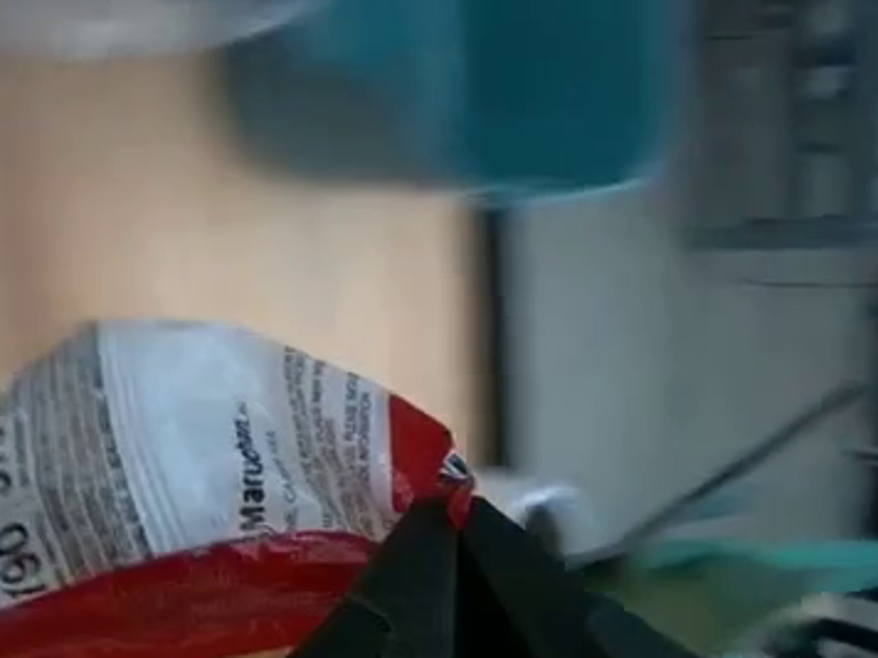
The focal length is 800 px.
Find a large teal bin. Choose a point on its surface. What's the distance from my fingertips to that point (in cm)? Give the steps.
Where the fingertips would meet: pixel (464, 524), depth ~ 10.9 cm
Large teal bin: pixel (472, 75), depth ~ 41.9 cm
Ahead = object depth - fingertip depth = 41.9 - 10.9 = 31.0 cm
Right of the fingertips ~ 3.4 cm
Down from the fingertips ~ -18.2 cm
Distance = sqrt(ahead**2 + right**2 + down**2) = sqrt(31.0**2 + 3.4**2 + (-18.2)**2) = 36.1 cm
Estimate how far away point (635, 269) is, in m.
2.174
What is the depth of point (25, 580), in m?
0.108
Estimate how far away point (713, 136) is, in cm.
240.1
